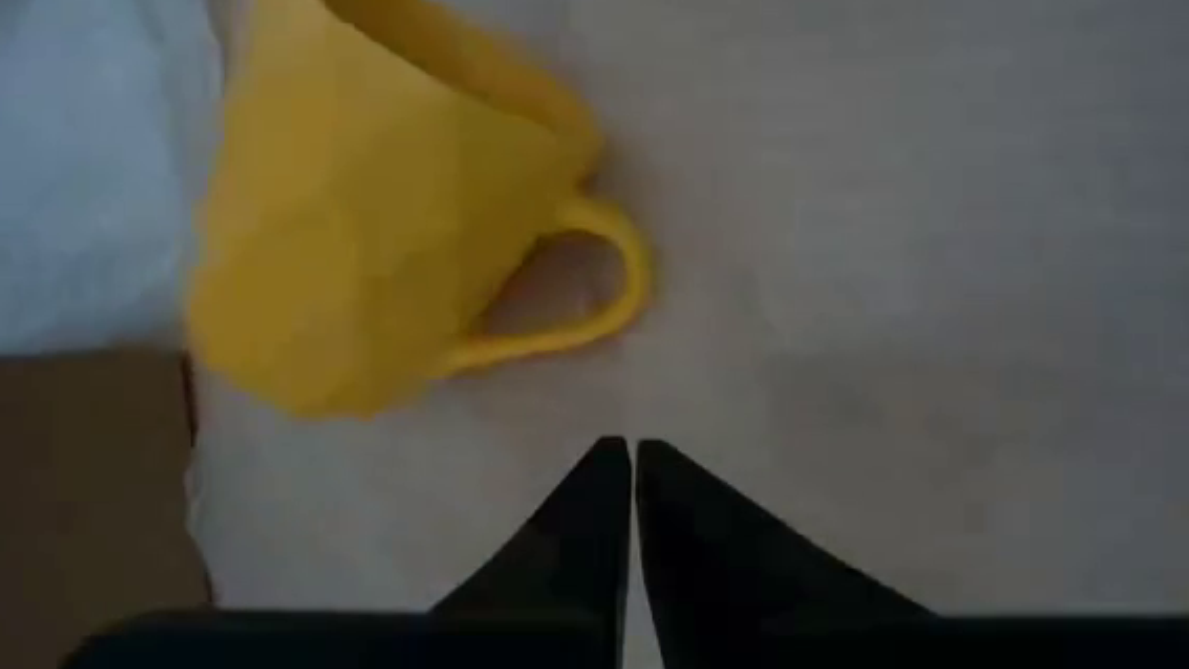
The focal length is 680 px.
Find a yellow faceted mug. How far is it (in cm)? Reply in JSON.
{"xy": [407, 145], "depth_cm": 15.2}
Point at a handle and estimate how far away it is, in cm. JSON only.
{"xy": [594, 217], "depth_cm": 18.2}
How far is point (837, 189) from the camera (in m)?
0.17
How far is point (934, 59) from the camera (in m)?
0.16
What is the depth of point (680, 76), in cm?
19.1
